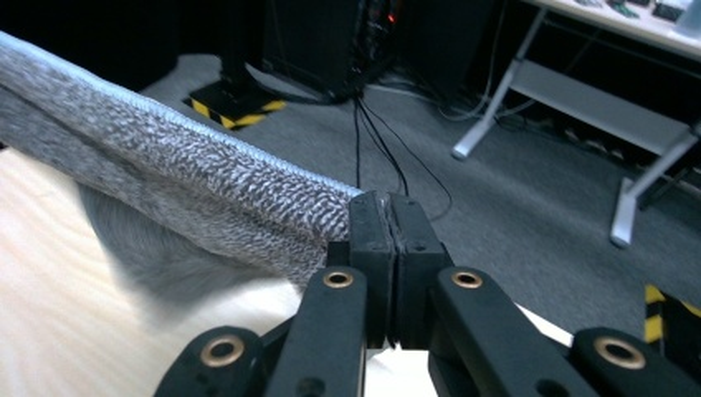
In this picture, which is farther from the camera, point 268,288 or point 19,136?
point 268,288

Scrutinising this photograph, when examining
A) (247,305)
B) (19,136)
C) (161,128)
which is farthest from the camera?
(247,305)

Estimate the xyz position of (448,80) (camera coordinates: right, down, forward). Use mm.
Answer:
(478, -571, 1714)

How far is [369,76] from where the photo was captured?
1.912 metres

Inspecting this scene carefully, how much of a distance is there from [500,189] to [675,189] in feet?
3.430

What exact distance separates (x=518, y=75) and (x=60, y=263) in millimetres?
1846

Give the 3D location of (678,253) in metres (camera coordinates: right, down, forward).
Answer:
(1.404, 0.231, 1.517)

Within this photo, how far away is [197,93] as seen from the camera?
1.691m

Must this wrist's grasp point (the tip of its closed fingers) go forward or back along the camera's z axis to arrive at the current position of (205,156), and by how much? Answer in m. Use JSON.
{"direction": "forward", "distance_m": 0.034}

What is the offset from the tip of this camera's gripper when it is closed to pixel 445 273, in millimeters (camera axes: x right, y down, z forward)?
(11, 7, -38)

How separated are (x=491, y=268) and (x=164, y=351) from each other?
117.6 centimetres

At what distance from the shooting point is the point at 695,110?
1.550m

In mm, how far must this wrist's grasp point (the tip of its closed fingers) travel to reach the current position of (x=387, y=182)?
1407

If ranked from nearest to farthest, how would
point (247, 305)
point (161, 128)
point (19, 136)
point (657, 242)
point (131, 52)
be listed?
point (161, 128)
point (19, 136)
point (247, 305)
point (131, 52)
point (657, 242)

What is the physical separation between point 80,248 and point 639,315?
1.621 metres

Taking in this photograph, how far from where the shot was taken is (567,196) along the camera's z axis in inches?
65.17

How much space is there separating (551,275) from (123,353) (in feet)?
4.520

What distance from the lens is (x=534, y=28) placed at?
1480 millimetres

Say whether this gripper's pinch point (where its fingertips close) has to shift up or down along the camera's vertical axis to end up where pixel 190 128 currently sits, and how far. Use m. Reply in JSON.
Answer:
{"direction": "up", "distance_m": 0.039}

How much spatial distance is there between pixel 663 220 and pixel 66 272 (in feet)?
7.134

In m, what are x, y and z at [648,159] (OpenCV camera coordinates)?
(1.581, -0.210, 1.875)

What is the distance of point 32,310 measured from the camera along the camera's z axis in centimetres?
34.6

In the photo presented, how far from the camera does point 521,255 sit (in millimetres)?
1357

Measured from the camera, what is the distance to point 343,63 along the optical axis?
65.60 inches

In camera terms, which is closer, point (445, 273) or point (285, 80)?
point (445, 273)

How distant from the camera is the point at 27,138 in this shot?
7.03 inches

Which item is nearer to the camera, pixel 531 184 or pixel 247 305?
pixel 247 305
